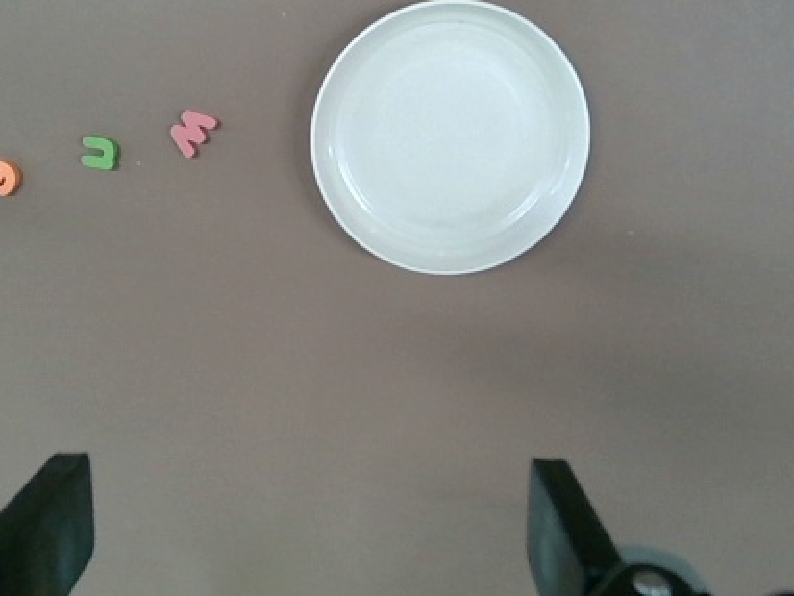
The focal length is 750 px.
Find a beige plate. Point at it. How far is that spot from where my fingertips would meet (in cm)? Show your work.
Where the fingertips would meet: pixel (317, 475), depth: about 16.4 cm
Beige plate: pixel (452, 139), depth: about 54.8 cm
Ahead = object depth - fingertip depth = 54.8 - 16.4 = 38.4 cm
Right of the fingertips: about 7.4 cm
Down from the fingertips: about -10.8 cm
Total distance = sqrt(ahead^2 + right^2 + down^2) = sqrt(38.4^2 + 7.4^2 + (-10.8)^2) = 40.6 cm
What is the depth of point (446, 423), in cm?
60.9
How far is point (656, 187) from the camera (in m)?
0.558
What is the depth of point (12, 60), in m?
0.546
